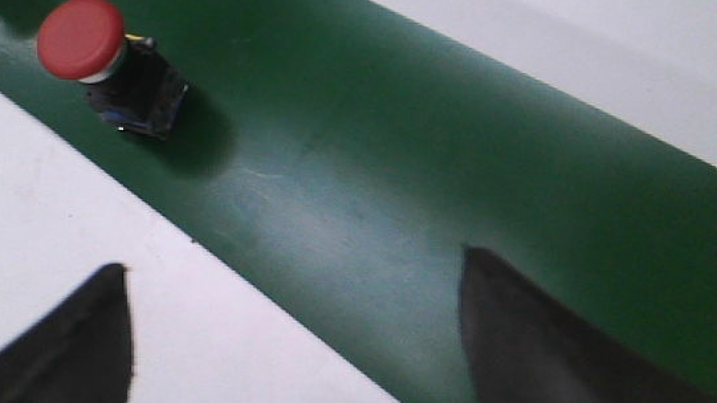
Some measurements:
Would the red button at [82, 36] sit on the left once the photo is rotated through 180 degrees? No
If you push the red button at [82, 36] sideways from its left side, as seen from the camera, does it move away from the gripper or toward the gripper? Toward the gripper
